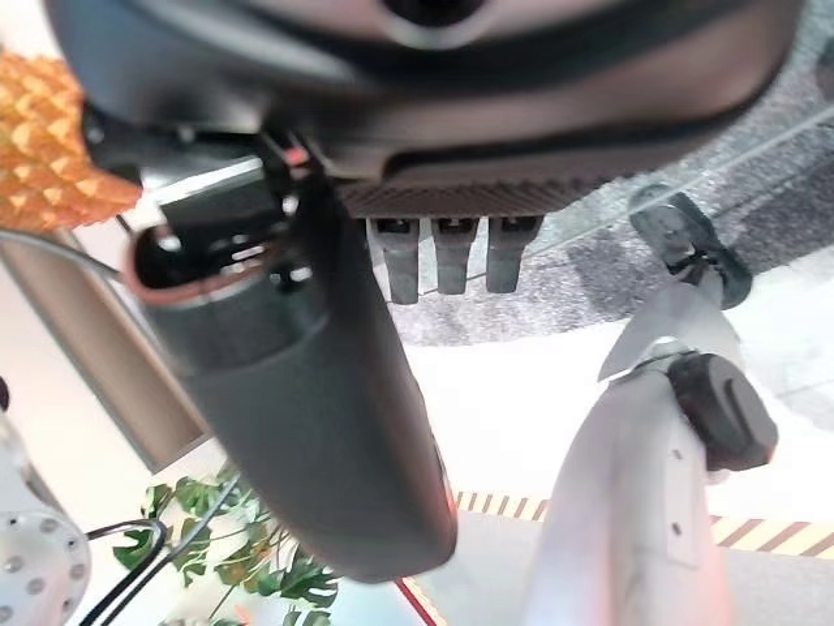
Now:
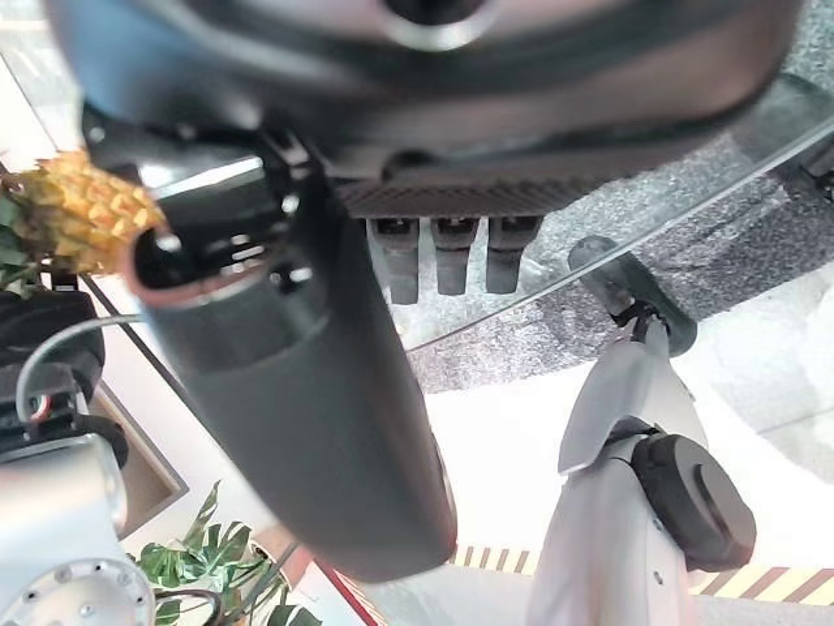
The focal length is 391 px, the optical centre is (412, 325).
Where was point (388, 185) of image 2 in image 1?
on the gripper
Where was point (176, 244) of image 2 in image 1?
on the gripper
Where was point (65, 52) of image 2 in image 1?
on the gripper
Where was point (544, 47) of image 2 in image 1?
on the gripper
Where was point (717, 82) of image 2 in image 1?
on the gripper
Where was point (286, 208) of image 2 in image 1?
on the gripper
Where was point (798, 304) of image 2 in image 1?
out of view
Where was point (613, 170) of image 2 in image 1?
on the gripper
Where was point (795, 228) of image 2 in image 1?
out of view
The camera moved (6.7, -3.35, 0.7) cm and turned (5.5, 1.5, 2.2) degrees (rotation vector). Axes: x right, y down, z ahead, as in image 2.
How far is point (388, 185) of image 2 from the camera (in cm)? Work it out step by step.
In image 1: it moves with the camera, so can't triangulate
Depth by eye ~ 6.5 cm
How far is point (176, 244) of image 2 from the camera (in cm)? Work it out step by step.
In image 1: it moves with the camera, so can't triangulate
Depth by eye ~ 5.7 cm
